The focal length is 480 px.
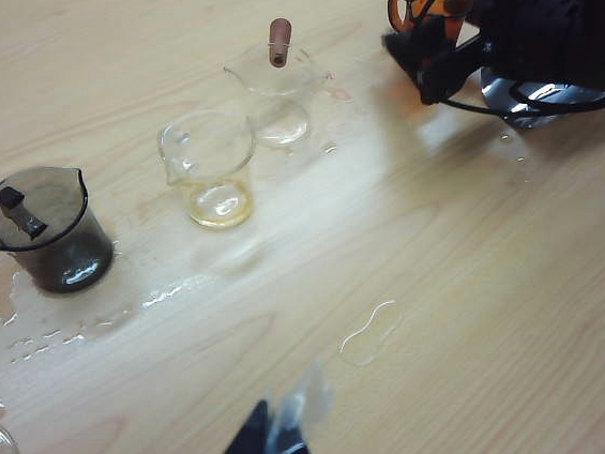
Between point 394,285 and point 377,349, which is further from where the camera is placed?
point 394,285

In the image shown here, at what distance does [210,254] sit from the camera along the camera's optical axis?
1.101 ft

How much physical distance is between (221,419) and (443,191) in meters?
0.23

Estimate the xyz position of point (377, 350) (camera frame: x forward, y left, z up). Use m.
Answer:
(0.299, -0.046, -0.077)

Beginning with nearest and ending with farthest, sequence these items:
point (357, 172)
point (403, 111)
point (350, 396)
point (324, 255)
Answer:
point (350, 396) < point (324, 255) < point (357, 172) < point (403, 111)

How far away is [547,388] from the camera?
0.29 meters

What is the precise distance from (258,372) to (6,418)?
0.14 metres

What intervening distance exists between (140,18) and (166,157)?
0.19 meters

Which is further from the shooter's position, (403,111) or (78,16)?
(78,16)

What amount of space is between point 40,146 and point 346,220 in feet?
0.80

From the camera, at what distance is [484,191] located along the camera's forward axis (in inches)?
14.62

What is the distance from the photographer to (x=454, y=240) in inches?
13.59

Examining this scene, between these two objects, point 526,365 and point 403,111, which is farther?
point 403,111

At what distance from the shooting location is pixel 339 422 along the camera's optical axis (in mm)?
276

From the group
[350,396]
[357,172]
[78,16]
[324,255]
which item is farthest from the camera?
[78,16]

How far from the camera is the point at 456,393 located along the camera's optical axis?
0.28 m

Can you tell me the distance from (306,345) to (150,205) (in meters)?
0.15

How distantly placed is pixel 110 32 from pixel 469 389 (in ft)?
1.43

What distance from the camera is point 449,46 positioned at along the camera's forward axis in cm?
36.5

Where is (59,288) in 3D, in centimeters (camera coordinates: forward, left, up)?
(31.1, 15.2, -3.9)

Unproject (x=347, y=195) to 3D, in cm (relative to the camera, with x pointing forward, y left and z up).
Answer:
(36.6, -3.4, 2.4)

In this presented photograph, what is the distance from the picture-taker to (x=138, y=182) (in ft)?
1.21

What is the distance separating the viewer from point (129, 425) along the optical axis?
274 millimetres
